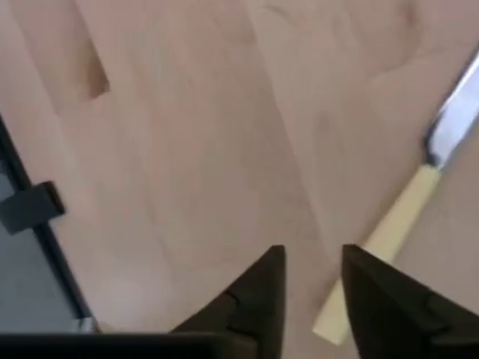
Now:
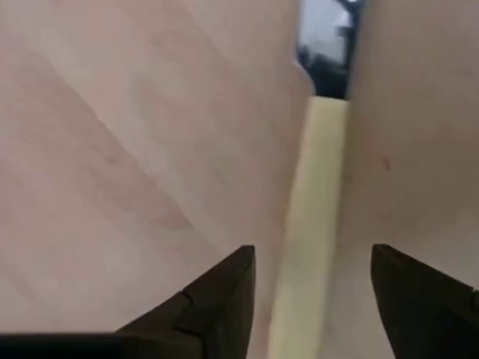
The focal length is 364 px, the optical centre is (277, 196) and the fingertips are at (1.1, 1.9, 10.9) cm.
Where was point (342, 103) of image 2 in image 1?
[439, 171]
